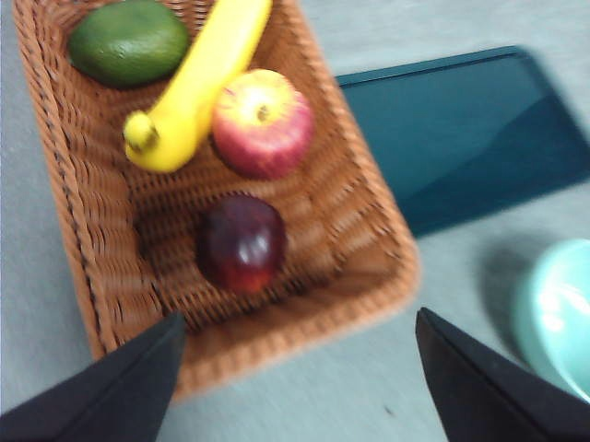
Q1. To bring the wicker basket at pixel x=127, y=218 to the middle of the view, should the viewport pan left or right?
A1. left

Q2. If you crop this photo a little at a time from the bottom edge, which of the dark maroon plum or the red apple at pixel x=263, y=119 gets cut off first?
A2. the dark maroon plum

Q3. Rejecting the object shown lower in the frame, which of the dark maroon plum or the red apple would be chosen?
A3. the red apple

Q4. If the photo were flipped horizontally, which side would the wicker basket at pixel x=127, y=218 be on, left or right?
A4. right

